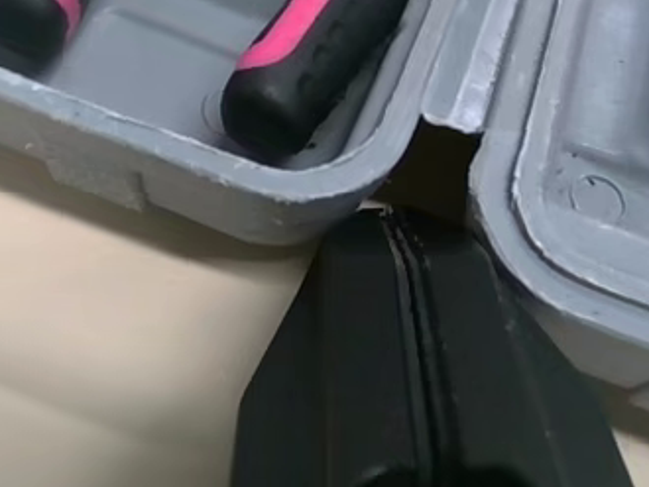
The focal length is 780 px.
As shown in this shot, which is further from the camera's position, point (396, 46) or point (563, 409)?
point (396, 46)

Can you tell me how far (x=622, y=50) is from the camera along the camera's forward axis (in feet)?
0.381

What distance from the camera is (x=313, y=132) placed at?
0.097 m

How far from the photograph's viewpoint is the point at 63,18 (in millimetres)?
96

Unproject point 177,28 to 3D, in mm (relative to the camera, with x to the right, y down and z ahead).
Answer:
(-21, -31, 109)

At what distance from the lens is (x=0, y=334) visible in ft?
0.316

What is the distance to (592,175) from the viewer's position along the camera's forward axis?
0.107 metres

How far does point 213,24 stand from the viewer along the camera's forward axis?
0.359 ft

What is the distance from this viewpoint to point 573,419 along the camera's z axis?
6.4 cm

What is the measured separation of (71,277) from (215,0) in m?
0.044

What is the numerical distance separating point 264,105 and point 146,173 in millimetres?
16

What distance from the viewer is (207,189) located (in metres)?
0.084

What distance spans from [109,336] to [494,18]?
0.200ft

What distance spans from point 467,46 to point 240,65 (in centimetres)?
2.7

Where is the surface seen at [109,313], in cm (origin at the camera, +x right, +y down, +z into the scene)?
(-2.7, 0.9, 9.8)

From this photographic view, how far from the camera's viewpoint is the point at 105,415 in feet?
0.308

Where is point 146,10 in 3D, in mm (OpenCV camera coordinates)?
(-26, -34, 110)

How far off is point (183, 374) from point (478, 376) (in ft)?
0.143

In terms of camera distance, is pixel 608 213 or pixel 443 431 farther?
pixel 608 213

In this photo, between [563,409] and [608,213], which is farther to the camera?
[608,213]
